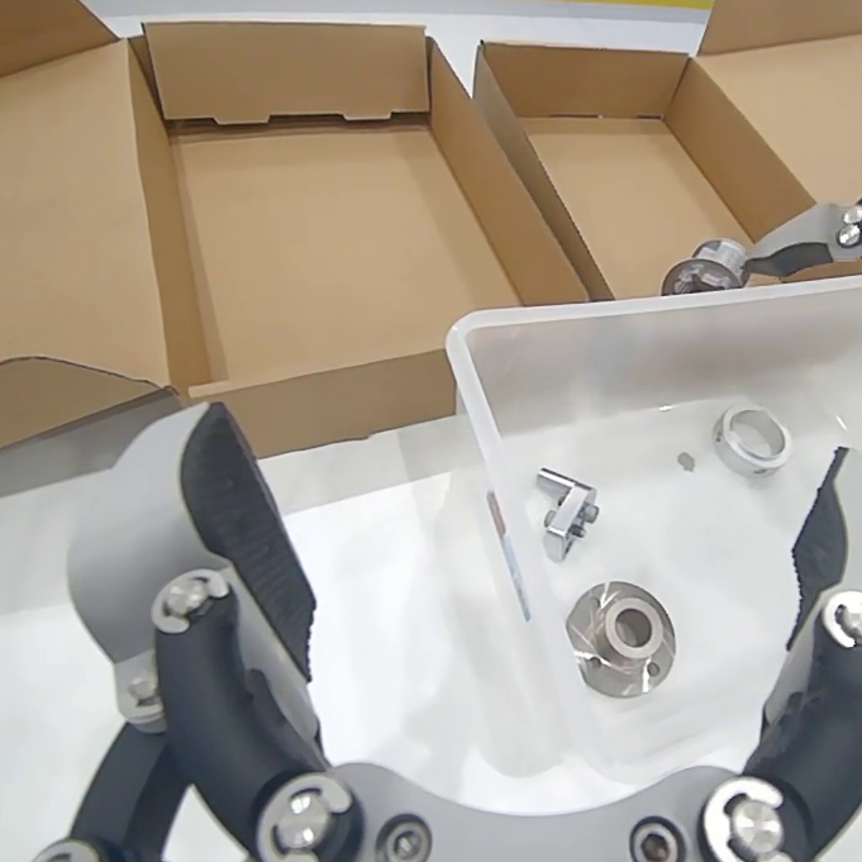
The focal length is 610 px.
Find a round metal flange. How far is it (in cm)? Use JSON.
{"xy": [620, 634], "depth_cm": 30.4}
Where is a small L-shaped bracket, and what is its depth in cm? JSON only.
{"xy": [563, 509], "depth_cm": 33.4}
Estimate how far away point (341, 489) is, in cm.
33.2
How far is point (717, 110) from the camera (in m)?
0.530
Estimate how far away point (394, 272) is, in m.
0.420
